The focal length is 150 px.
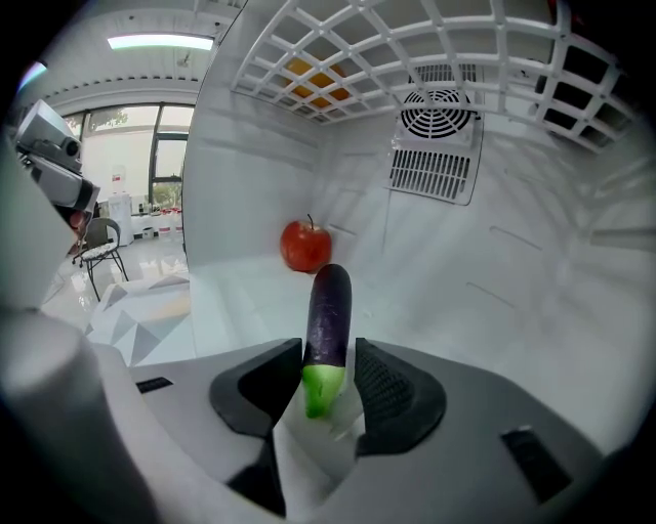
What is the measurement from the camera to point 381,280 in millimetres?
193

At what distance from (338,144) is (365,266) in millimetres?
200

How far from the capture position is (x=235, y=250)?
0.214 metres

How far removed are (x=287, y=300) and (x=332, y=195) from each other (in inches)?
6.86

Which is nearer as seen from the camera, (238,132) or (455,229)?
(455,229)

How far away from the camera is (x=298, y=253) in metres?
0.221

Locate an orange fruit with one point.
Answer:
(317,79)

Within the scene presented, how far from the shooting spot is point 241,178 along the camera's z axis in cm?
17.9

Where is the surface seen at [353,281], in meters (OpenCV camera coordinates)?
(0.036, 0.030, 0.227)

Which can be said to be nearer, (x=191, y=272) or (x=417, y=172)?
(x=417, y=172)

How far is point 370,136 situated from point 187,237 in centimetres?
28.5

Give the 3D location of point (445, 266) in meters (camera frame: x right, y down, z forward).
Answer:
(0.120, 0.005, 0.137)

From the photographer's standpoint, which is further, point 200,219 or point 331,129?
point 331,129

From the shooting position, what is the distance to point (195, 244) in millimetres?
173

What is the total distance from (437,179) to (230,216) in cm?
25.9

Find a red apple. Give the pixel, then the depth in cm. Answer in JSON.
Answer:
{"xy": [304, 246], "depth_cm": 21.8}

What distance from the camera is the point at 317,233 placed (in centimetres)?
22.4

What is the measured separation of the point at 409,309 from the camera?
0.168 m

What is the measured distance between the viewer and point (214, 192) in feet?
0.540

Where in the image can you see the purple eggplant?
(331, 313)
